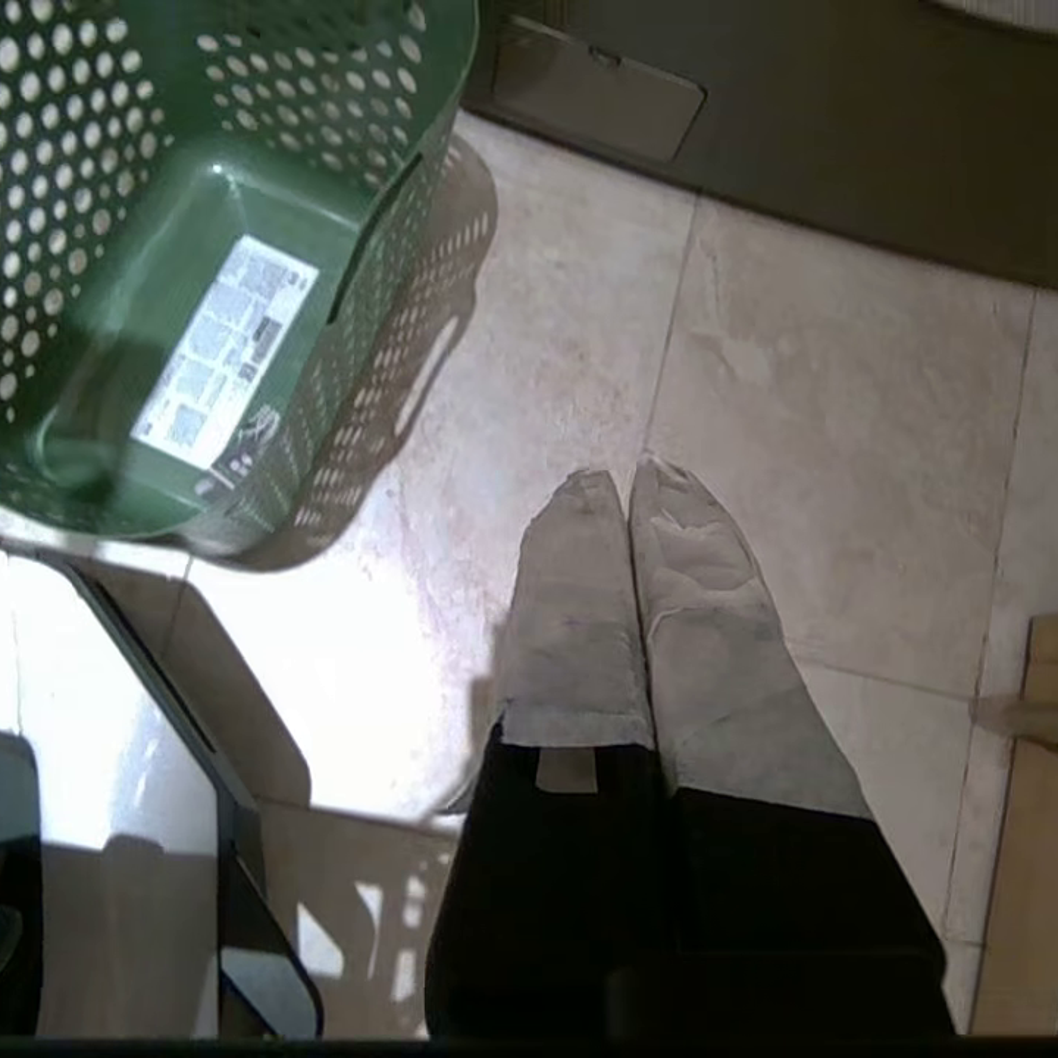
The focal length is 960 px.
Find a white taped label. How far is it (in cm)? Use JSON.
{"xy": [238, 325], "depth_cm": 79.1}
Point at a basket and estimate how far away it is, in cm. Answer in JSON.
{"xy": [55, 252], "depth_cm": 69.7}
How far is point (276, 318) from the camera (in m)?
0.797
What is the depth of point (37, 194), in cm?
65.5
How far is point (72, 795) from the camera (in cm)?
48.9
